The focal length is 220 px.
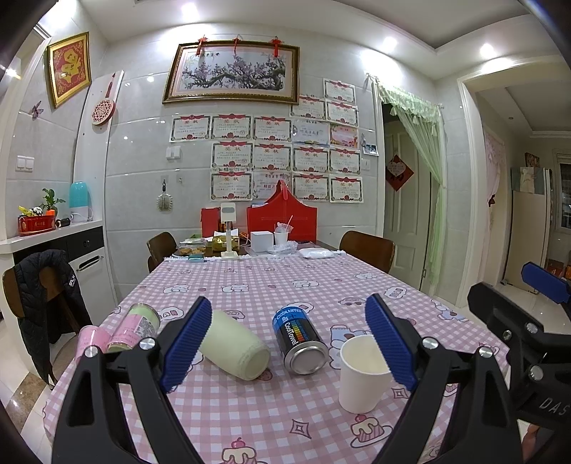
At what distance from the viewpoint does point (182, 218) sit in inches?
51.87

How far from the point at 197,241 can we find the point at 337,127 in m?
1.247

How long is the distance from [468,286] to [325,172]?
182.0cm

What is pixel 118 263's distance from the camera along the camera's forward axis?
1.237m

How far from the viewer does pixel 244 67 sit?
3.956ft

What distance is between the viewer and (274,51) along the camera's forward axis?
1.219m

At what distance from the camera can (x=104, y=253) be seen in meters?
1.150

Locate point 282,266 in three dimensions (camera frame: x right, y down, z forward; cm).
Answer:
(-2.0, 10.4, 81.0)

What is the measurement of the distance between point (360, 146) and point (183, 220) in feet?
4.570

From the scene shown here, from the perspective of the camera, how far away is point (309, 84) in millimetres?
1350

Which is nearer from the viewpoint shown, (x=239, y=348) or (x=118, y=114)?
(x=239, y=348)

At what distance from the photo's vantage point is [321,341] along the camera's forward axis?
0.274 m

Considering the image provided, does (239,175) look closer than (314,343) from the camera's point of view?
No

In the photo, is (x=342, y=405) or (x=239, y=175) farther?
(x=239, y=175)

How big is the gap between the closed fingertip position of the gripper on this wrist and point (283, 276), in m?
0.589

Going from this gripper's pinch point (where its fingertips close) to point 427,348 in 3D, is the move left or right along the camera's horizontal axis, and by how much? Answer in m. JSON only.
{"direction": "right", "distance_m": 0.053}

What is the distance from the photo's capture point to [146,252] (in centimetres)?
128.6

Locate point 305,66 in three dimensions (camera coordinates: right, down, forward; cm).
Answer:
(14.0, -132.6, 131.6)

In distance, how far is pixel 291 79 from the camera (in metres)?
1.299

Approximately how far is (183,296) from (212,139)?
112.9 cm

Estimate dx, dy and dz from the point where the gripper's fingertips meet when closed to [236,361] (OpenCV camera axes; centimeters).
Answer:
(-6.4, 11.9, 11.0)

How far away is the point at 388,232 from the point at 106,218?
108.79 inches

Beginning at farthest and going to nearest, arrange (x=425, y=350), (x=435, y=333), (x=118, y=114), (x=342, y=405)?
(x=118, y=114) > (x=435, y=333) > (x=342, y=405) > (x=425, y=350)

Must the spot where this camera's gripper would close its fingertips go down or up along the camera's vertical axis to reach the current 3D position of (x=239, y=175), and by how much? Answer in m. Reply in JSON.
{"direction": "up", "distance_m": 0.444}

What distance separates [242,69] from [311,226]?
1.226 metres

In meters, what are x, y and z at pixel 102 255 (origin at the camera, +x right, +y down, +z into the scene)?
(-1.286, 0.116, 1.130)

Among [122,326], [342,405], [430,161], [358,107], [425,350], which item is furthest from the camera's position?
[430,161]
